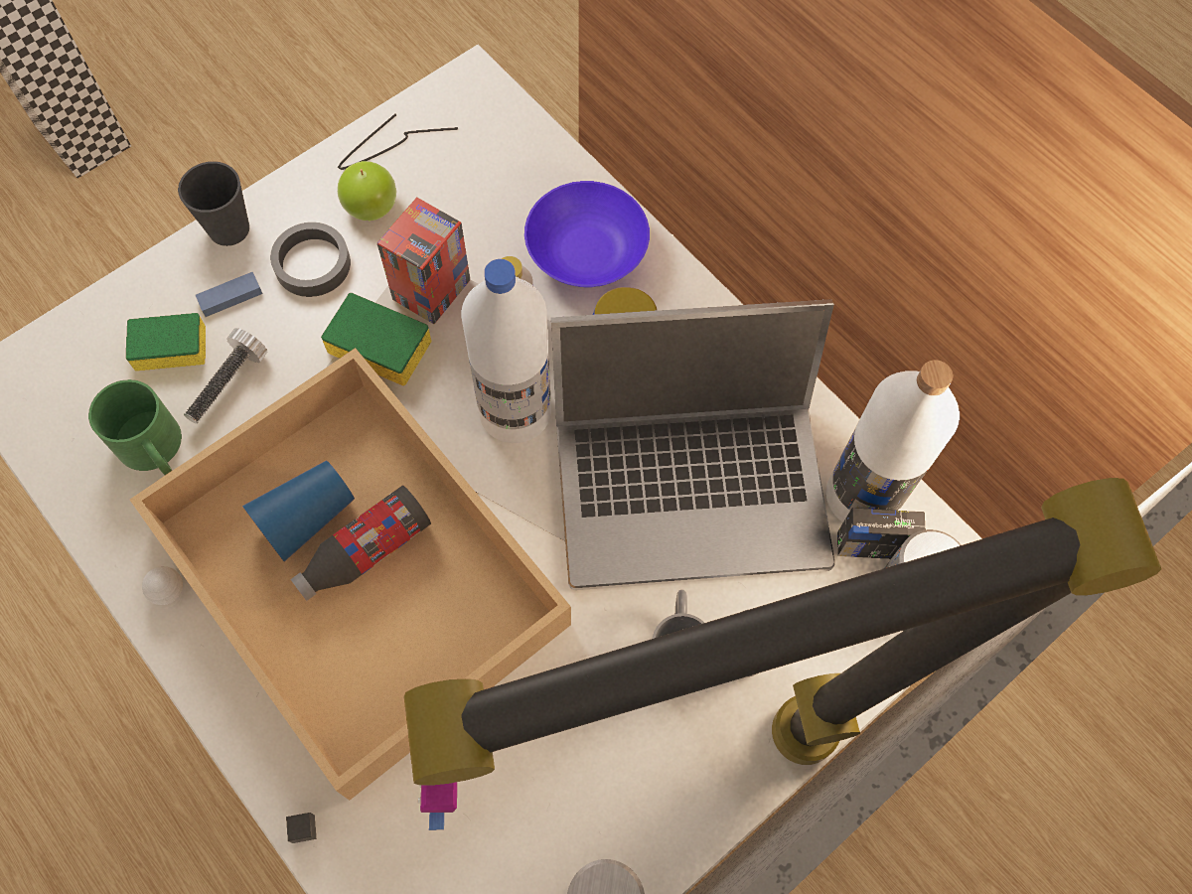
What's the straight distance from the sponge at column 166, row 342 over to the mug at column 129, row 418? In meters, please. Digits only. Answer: 0.10
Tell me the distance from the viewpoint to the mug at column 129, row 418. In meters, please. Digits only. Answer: 1.41
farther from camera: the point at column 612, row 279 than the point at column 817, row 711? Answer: yes
